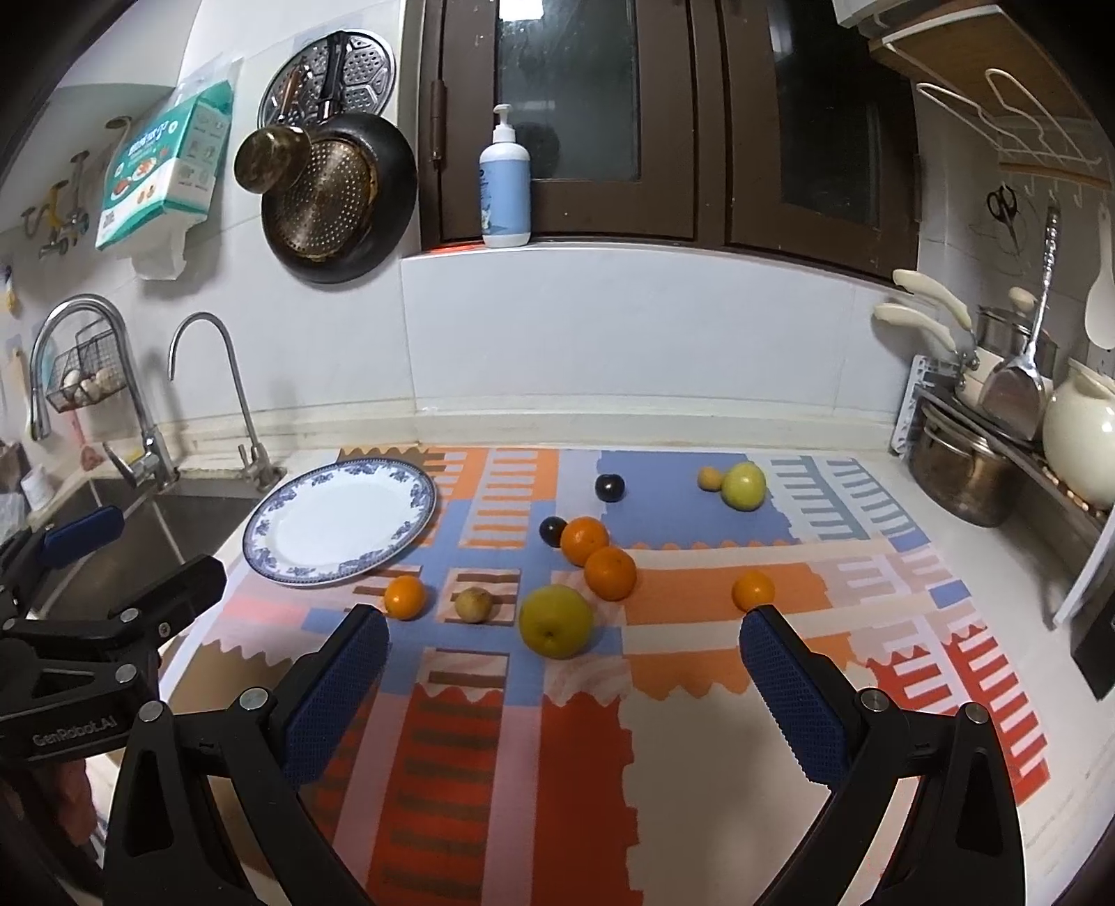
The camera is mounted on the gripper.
I need the width of the big yellow fruit at (555, 619). Give it in centimeters.
=> 5
closest to cam between the big yellow fruit at (555, 619) and the green fruit at (744, 486)?
=> big yellow fruit
Quick check: how far is the small brownish fruit at (474, 603) from the empty blue-rimmed white plate at (276, 533) in centimeters?
=> 26
how far away is the empty blue-rimmed white plate at (276, 533) from the camera in this shot
Give it in centimeters.
=> 38
Estimate the true distance between the green fruit at (744, 486) and the big yellow fruit at (555, 619). Give it in centimeters.
=> 25
